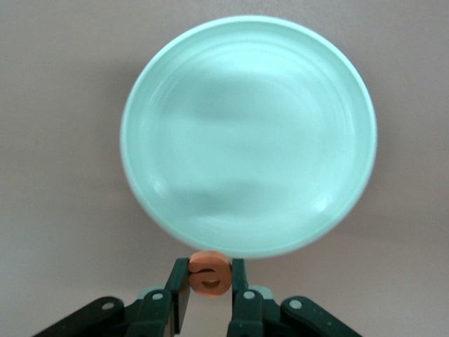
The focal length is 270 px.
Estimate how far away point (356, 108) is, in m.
0.201
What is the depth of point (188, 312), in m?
0.324
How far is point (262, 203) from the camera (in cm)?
25.0
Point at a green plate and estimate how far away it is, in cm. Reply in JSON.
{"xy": [248, 135], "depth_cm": 22.6}
